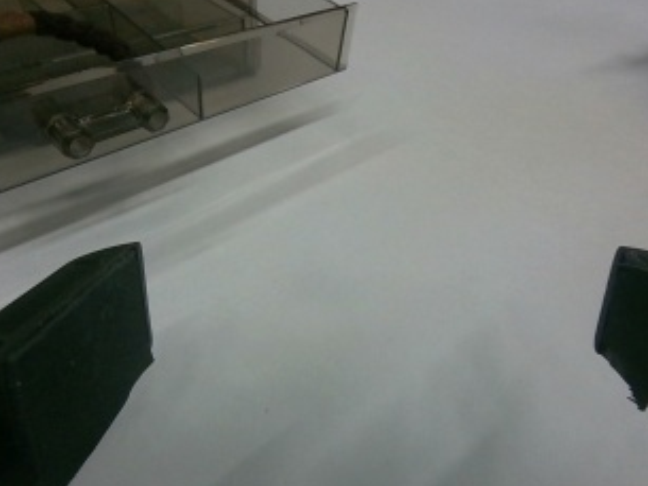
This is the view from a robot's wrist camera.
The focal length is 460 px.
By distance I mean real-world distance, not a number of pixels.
* **Distance (the point at (x=364, y=323), the point at (x=417, y=417)):** 4 centimeters
* **camera-nearest of the point at (x=117, y=281) and the point at (x=41, y=181):** The point at (x=117, y=281)
* **excess range of the point at (x=364, y=323) relative to the point at (x=417, y=417):** 2 centimeters
